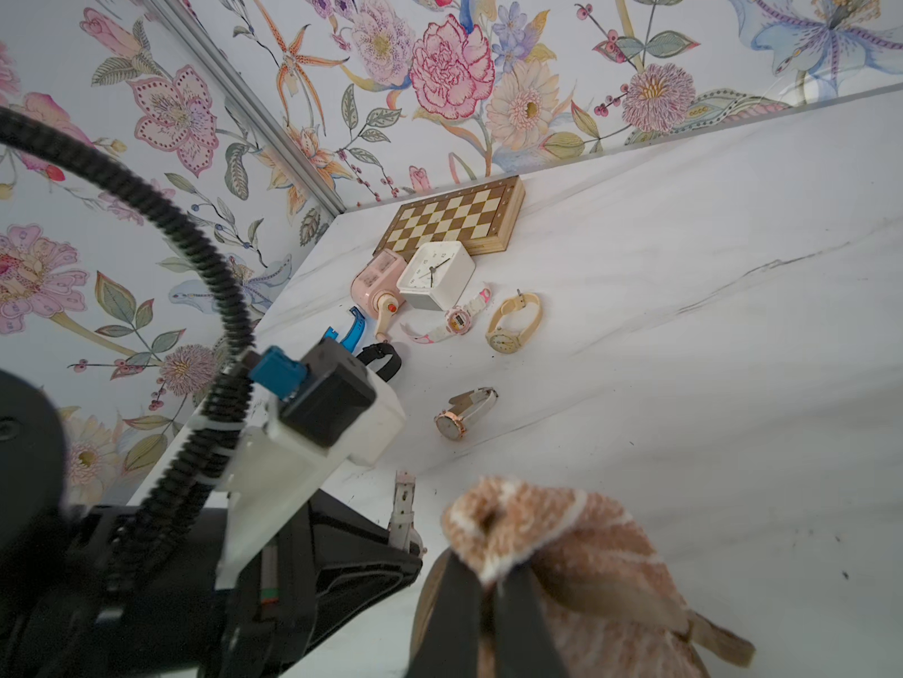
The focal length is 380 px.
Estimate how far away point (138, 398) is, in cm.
66.3
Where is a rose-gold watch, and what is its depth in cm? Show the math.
Location: (470, 403)
Opposite edges: (441, 433), (487, 387)
Span in pixels = sqrt((487 - 441)^2 + (433 - 387)^2) = 65 px
Real span: about 6.3 cm
Distance from the camera = focal length * real span / span in pixels = 380 * 6.3 / 65 = 36.8 cm
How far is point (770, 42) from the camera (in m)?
0.43
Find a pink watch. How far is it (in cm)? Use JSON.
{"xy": [459, 316], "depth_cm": 45.8}
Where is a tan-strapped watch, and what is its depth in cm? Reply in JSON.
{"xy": [504, 340], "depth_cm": 40.6}
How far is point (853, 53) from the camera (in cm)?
41.5
